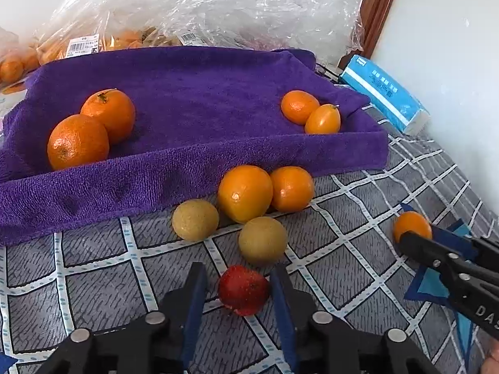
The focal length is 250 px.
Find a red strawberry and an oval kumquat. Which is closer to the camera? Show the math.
Red strawberry: at (244, 288), depth ≈ 10.7 cm
Oval kumquat: at (324, 120), depth ≈ 20.6 cm
Depths: 10.7 < 20.6
Closer: red strawberry
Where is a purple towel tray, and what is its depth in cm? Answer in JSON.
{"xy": [176, 175], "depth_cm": 13.5}
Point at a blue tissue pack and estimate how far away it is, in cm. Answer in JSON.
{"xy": [386, 93], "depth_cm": 32.4}
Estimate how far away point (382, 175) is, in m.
0.230
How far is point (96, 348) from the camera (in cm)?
6.2
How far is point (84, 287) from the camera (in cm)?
10.3
